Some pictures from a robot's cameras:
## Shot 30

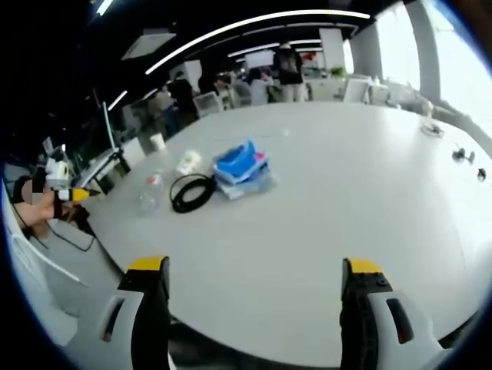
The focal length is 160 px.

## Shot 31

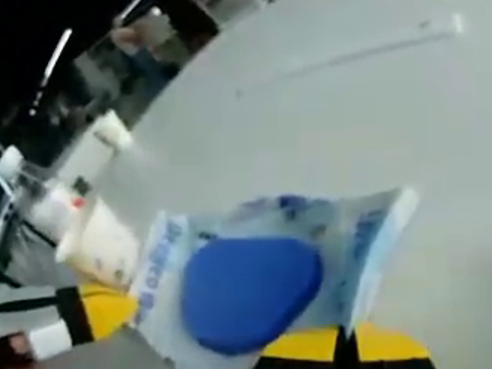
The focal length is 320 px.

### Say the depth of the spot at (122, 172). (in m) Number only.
0.578

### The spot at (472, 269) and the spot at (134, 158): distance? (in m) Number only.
0.573

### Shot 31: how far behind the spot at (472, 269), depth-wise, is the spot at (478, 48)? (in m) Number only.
0.085

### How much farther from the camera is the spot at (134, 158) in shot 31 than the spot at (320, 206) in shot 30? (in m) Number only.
0.310

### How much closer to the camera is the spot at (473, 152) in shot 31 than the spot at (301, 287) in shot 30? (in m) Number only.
0.031

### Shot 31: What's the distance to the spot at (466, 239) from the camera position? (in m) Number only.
0.119

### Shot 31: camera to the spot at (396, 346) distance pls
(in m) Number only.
0.081

